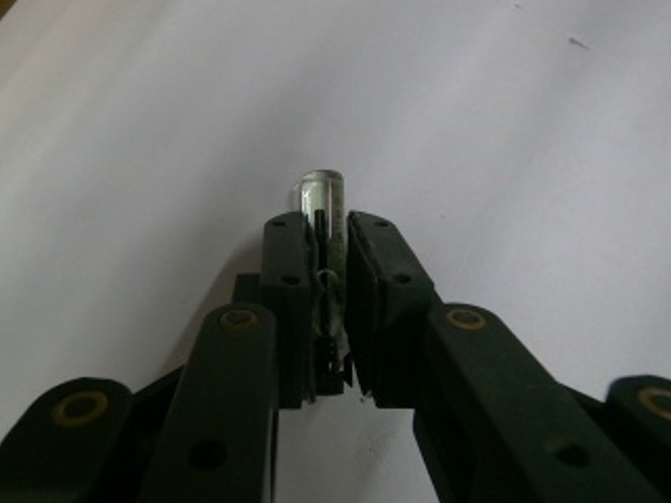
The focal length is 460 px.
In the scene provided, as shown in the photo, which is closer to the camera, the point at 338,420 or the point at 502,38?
the point at 338,420

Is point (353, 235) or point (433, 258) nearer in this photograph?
point (353, 235)

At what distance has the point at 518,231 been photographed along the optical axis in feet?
0.392

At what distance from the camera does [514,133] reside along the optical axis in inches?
4.91

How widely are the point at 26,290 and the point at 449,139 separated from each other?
11.4 centimetres

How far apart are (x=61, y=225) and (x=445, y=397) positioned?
9.8 cm

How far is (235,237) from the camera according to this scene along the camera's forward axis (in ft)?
0.369

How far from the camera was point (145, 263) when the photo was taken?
10.9 centimetres

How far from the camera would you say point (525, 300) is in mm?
116

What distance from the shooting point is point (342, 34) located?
0.126m

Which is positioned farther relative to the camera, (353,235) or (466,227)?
(466,227)

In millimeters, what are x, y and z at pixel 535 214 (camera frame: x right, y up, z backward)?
(51, 9, -121)

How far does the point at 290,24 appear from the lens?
12.5 cm

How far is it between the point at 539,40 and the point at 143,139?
0.367 feet

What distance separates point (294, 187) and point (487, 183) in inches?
1.96

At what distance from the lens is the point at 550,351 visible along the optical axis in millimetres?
114

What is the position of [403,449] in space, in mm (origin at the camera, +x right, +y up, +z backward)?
(16, -46, -107)
